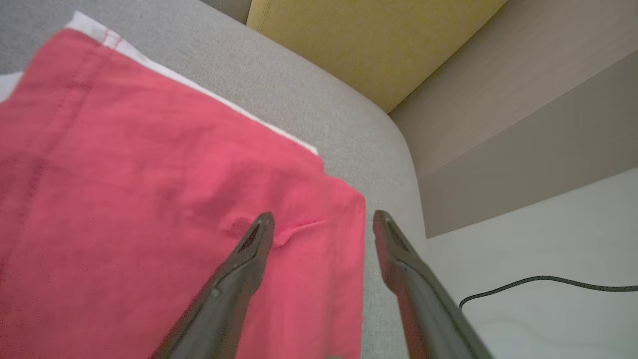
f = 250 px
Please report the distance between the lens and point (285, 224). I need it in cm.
18.3 centimetres
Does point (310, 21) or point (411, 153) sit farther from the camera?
point (411, 153)
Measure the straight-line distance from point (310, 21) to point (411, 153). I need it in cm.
26.1 centimetres
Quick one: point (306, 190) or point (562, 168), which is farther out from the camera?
point (562, 168)
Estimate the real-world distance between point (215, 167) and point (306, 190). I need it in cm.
6.9 centimetres
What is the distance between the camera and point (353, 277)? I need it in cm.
19.0 centimetres
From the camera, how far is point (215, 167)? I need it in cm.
17.1 centimetres
